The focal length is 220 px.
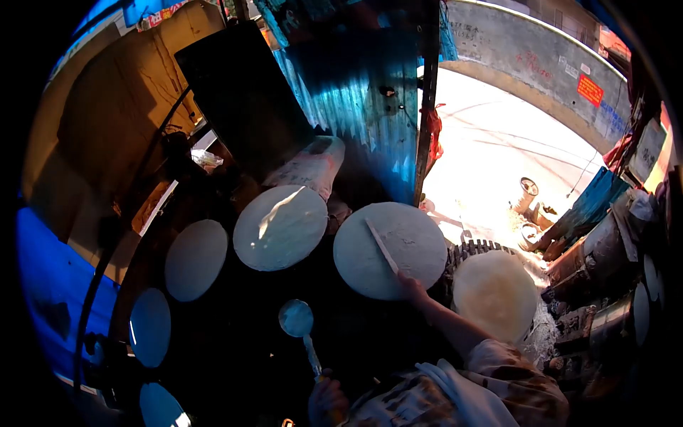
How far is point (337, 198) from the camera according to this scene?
63.53 inches

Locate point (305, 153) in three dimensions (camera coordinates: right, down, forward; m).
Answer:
(-0.255, -0.386, 1.193)

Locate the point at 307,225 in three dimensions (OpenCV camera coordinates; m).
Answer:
(-0.146, 0.017, 0.735)

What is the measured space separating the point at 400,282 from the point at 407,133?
0.81 metres

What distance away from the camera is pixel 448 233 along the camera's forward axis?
161.8 centimetres

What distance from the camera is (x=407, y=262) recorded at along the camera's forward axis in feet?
2.18

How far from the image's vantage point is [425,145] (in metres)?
1.10

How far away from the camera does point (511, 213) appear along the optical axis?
1.97 meters

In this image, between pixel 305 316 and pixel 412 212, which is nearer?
pixel 305 316

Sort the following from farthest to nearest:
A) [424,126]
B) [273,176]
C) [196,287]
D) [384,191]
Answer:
[384,191]
[273,176]
[424,126]
[196,287]

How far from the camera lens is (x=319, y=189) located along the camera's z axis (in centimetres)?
106.3

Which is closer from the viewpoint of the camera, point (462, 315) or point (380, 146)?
point (462, 315)

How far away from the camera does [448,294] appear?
0.71 m

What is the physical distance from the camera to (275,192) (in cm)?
85.4

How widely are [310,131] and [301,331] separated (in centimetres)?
115.7

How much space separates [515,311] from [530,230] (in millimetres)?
1529

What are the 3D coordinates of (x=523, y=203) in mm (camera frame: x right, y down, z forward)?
(1887, -181, 1823)

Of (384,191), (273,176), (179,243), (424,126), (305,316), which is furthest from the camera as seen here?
(384,191)

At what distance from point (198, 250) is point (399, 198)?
1239mm

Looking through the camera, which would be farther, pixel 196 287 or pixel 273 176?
pixel 273 176

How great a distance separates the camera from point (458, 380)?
22.7 cm

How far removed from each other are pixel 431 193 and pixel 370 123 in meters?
1.34

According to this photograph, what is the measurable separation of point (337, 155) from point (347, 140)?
134mm
